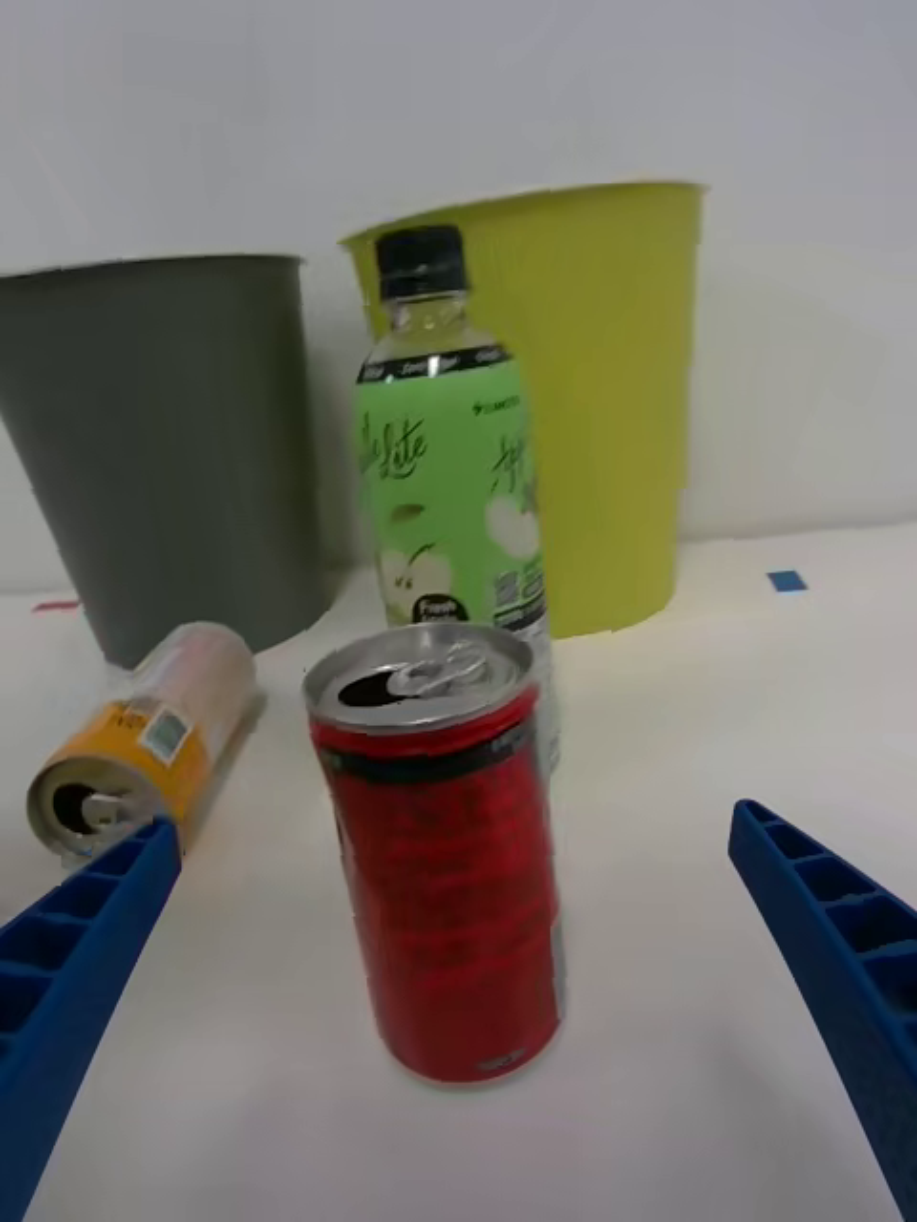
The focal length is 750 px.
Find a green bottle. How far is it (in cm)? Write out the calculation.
Position in the image: (447, 464)
Endpoints: (370, 513), (536, 489)
Apparent size = √((536 - 370)² + (513 - 489)²) = 168 px
Real size ≈ 5.9 cm
Depth = focal length · real size / apparent size = 750 · 5.9 / 168 = 26.3 cm
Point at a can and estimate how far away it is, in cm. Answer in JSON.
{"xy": [430, 770], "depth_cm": 14.8}
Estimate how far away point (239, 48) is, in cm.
48.0
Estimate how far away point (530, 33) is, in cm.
45.9
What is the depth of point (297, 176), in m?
0.51
